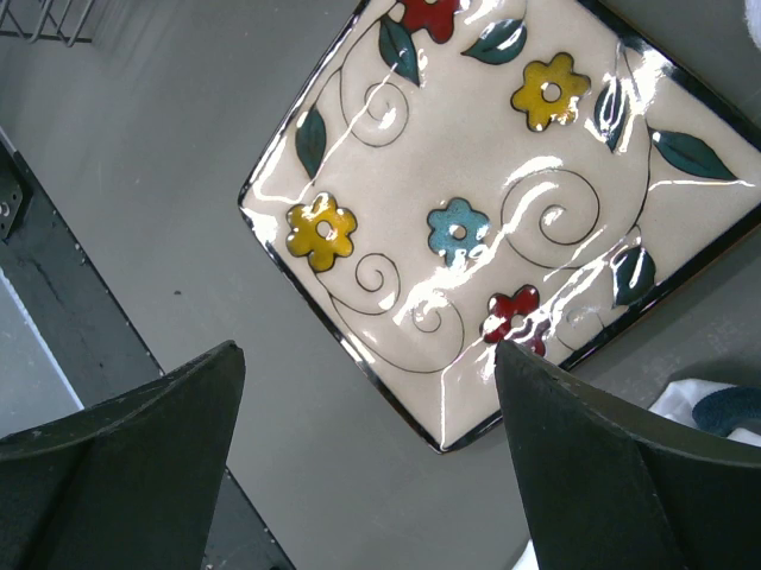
**Estimate how much forward motion is left before the fingertips come level with the square floral plate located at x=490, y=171.
A) 18 inches
B) 5 inches
C) 9 inches
D) 36 inches**
B

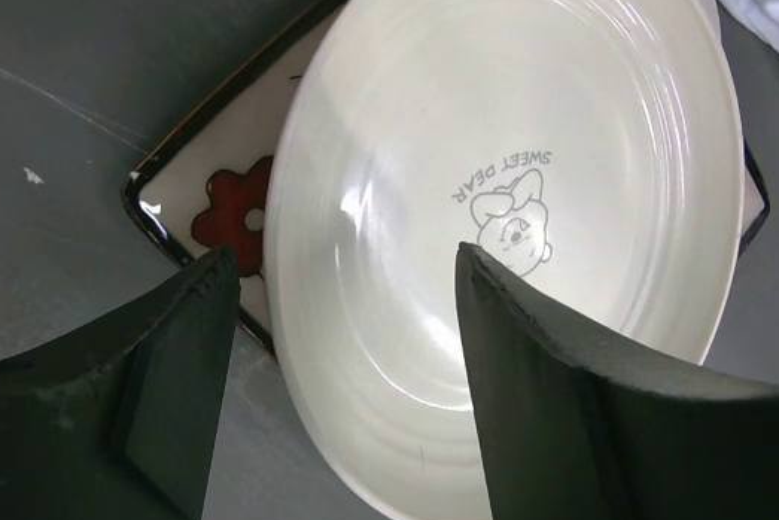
**Estimate how much forward motion is left before the fingertips come level with the round plate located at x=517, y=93. [inches] No need to be exact.**
3 inches

